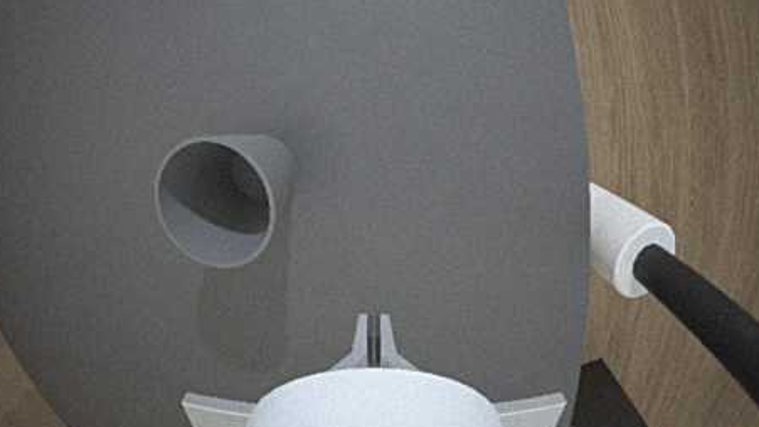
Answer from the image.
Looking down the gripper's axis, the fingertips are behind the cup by 13.2 cm.
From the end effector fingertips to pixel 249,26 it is 25.4 cm.
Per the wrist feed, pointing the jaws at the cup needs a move up.
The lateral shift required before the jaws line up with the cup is 12.5 cm to the left.
